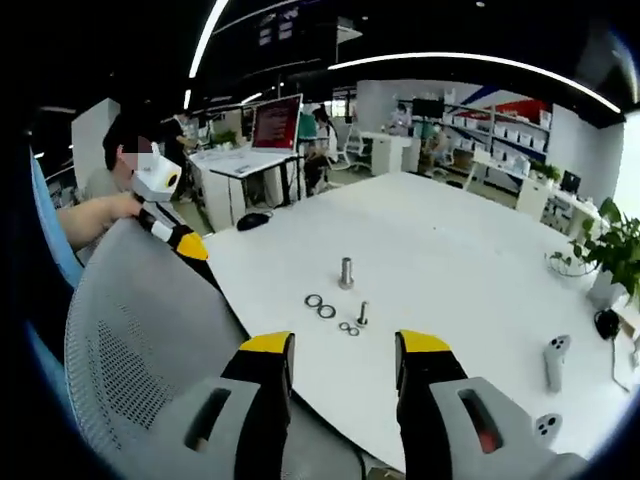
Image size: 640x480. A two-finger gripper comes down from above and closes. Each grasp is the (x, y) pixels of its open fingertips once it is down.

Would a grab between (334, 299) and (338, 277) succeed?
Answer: No

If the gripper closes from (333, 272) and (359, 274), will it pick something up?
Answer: Yes

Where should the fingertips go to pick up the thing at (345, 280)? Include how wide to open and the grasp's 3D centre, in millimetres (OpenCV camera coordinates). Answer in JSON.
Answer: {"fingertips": [[337, 268], [356, 275]], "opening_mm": 42, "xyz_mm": [21, 64, 415]}

